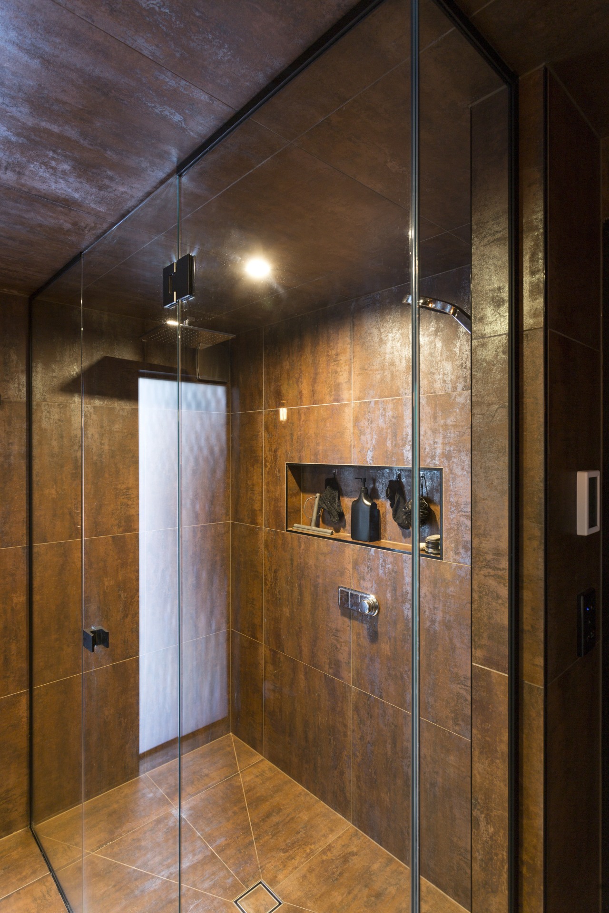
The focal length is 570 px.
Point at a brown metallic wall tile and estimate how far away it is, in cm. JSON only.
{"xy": [563, 487], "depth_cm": 111.6}
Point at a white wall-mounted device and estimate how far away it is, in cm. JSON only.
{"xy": [588, 502], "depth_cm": 117.4}
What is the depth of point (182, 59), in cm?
104.4
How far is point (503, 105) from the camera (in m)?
1.055
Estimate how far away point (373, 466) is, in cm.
91.4
